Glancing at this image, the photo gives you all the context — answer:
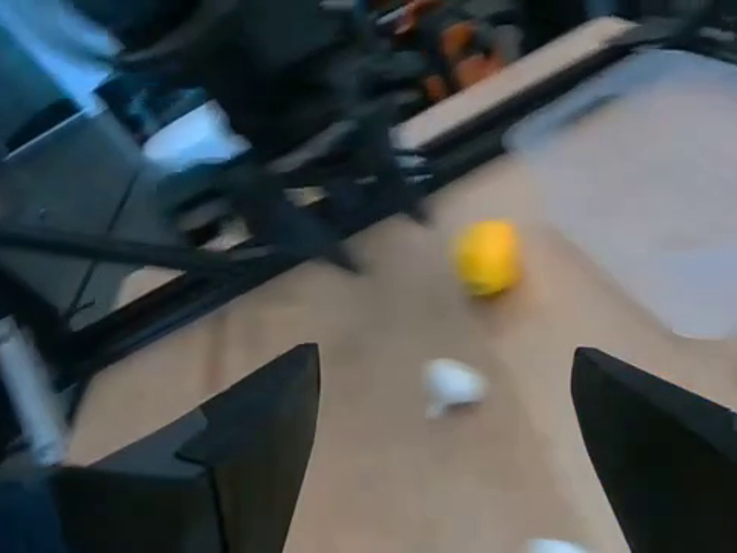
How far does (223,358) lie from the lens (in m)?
0.492

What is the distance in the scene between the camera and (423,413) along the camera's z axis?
1.111 ft

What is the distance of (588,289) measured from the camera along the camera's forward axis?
1.127 ft

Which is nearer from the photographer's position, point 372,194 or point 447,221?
point 447,221

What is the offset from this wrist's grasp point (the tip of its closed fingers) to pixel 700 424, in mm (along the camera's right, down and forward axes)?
(28, 2, -41)

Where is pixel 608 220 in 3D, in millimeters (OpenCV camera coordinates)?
(189, -44, 379)

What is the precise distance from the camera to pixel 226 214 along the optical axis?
0.288 metres

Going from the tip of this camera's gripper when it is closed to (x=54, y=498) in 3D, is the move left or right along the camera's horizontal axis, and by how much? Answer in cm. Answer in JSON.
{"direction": "left", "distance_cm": 4.1}

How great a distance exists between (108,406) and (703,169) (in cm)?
59.1

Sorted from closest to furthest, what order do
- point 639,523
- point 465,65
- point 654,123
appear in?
point 639,523, point 654,123, point 465,65

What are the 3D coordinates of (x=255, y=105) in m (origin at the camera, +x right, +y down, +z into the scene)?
(-0.063, -0.097, 0.288)

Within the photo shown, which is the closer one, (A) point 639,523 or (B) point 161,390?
(A) point 639,523

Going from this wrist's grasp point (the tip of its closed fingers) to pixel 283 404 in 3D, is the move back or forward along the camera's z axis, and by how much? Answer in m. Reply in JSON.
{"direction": "back", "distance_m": 0.029}

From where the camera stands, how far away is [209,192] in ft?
0.880

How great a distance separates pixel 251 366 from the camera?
1.522 ft

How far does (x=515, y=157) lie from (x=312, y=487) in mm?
357

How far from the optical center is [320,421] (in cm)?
37.9

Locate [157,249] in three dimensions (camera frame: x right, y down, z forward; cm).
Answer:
(-21.1, -2.7, 51.8)

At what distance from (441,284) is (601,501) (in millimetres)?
210

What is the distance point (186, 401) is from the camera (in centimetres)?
47.1

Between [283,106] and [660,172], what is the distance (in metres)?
0.302

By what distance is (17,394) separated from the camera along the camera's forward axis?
51.7 centimetres

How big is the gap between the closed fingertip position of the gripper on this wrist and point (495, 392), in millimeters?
231

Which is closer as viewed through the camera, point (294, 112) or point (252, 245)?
point (294, 112)

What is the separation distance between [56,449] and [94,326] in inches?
5.92

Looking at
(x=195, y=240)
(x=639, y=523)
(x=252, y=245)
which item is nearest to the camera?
(x=639, y=523)

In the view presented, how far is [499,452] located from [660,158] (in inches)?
11.10
